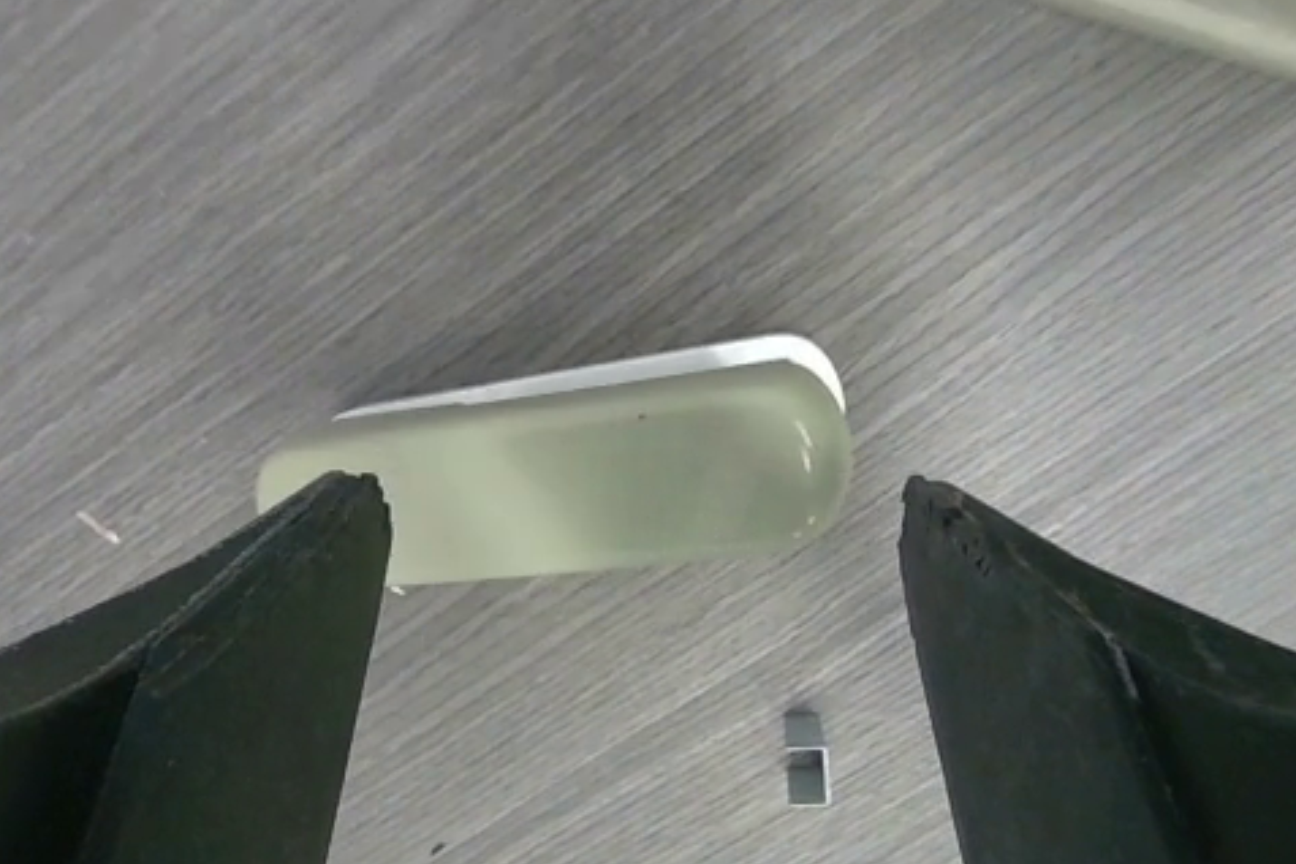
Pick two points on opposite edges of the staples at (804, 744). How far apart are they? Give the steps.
Real size: about 2.0 cm
Edge pixels: (802, 704), (809, 804)
Size in pixels = sqrt((809 - 802)^2 + (804 - 704)^2) = 100 px
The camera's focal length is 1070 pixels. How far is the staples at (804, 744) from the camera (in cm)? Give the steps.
Distance from the camera = focal length * real size / size in pixels = 1070 * 2.0 / 100 = 21.4 cm
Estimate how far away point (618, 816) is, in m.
0.23
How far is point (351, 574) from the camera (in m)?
0.13
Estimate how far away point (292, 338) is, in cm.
22.0
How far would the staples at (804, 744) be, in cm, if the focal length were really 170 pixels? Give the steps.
Distance from the camera = focal length * real size / size in pixels = 170 * 2.0 / 100 = 3.4 cm
